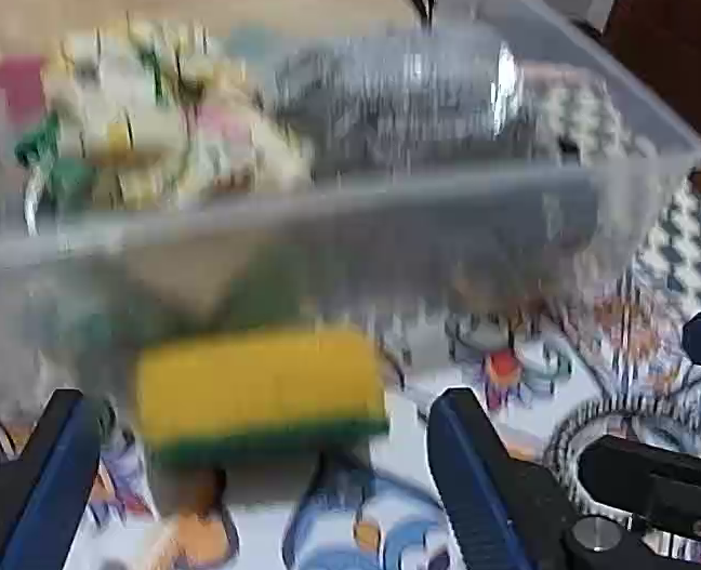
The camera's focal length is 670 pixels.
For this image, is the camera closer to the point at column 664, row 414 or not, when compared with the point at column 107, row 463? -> No.
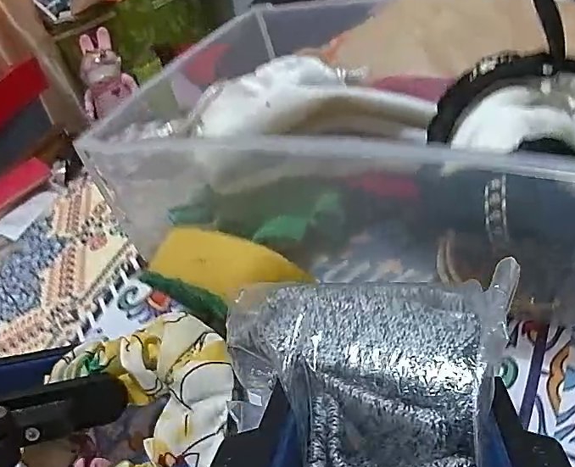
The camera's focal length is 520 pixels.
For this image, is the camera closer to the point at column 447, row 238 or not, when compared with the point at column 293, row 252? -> Yes.
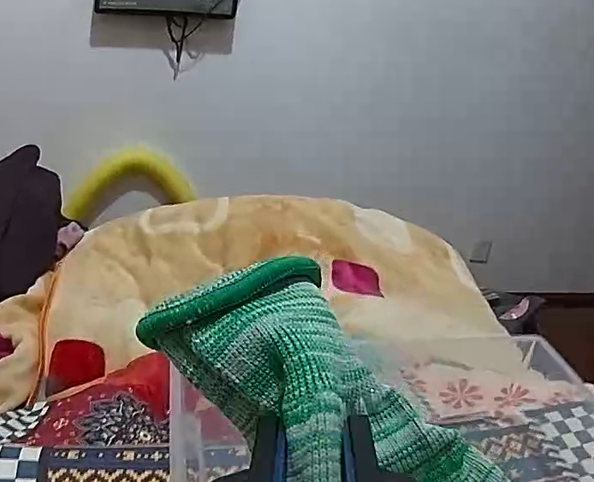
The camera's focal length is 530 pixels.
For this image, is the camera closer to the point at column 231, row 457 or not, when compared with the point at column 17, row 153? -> Yes.
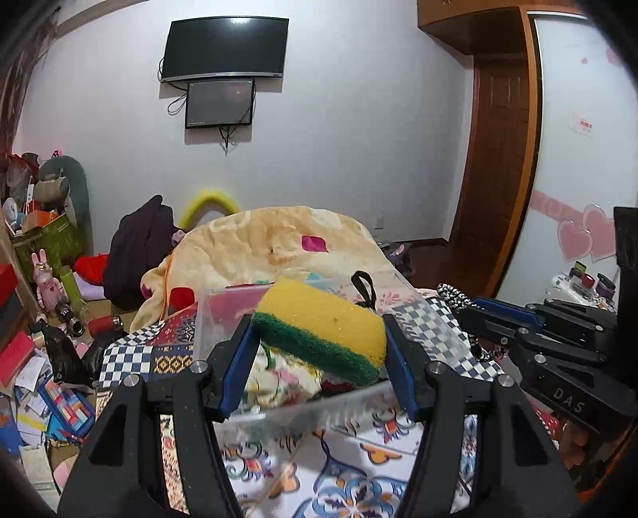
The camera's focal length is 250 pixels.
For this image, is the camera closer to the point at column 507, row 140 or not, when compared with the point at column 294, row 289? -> No.
